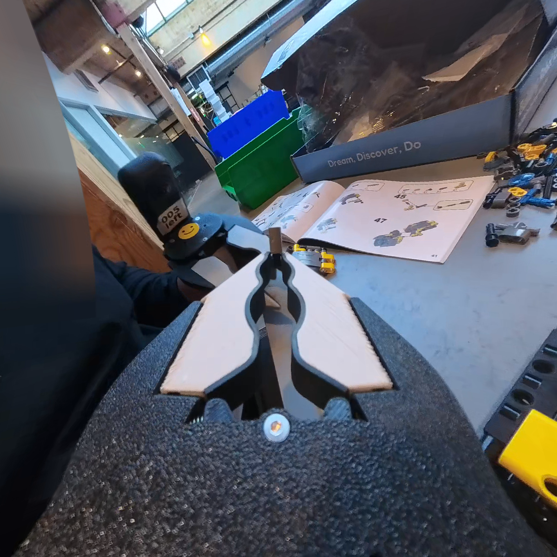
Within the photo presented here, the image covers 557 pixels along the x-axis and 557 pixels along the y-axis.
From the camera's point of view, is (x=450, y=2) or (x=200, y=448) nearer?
(x=200, y=448)

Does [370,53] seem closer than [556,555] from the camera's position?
No

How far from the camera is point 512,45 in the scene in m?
0.256

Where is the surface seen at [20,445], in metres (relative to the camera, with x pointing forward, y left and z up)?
(0.148, 0.164, -0.106)

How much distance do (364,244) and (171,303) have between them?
0.905 feet

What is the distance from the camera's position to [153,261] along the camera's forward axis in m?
0.878

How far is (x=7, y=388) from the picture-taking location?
0.159m

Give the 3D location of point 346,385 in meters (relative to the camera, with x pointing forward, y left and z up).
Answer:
(0.064, -0.019, -0.029)

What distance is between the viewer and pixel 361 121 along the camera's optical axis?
351 millimetres

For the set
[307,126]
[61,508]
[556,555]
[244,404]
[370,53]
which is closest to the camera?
[61,508]

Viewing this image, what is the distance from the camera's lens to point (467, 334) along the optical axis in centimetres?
14.5

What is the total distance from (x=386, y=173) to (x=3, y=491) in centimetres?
47.4

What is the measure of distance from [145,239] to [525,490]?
0.972 metres

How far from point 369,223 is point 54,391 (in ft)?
1.071

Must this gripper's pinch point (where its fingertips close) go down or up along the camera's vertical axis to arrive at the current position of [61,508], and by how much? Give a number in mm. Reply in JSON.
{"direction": "down", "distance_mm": 57}

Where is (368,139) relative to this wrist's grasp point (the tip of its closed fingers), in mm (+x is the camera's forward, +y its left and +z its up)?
(177, -128, 182)

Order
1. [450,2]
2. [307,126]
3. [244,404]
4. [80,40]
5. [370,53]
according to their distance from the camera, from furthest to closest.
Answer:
1. [80,40]
2. [307,126]
3. [370,53]
4. [450,2]
5. [244,404]

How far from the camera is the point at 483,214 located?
204 mm

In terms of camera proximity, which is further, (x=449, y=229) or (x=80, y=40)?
(x=80, y=40)

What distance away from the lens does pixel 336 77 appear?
360 millimetres

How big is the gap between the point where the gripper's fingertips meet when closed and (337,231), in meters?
0.153

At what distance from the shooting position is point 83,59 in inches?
147.60

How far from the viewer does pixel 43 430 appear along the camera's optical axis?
16.2cm

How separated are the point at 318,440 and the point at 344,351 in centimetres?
3.0

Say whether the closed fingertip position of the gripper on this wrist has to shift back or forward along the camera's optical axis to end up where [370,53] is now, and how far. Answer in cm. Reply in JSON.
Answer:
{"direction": "forward", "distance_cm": 18.7}

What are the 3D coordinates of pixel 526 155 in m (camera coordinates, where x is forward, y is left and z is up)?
(0.222, -0.236, 0.117)

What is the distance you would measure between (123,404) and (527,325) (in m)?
0.195
